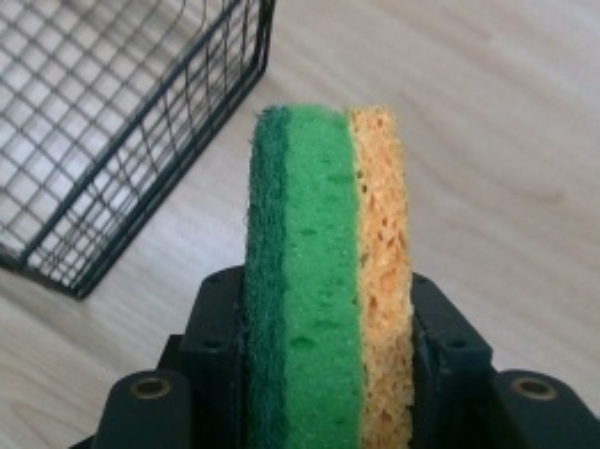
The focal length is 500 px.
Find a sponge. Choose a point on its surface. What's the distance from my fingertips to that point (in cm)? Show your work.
Where the fingertips would meet: pixel (311, 303), depth ≈ 11.2 cm
Sponge: pixel (328, 266), depth ≈ 7.7 cm
Ahead = object depth − fingertip depth = 7.7 − 11.2 = -3.5 cm
Right of the fingertips ≈ 0.0 cm
Down from the fingertips ≈ -0.8 cm
Total distance = √(ahead² + right² + down²) = √((-3.5)² + 0.0² + (-0.8)²) = 3.6 cm
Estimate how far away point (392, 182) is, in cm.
8.2
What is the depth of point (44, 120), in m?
0.23
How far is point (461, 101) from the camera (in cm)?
25.7
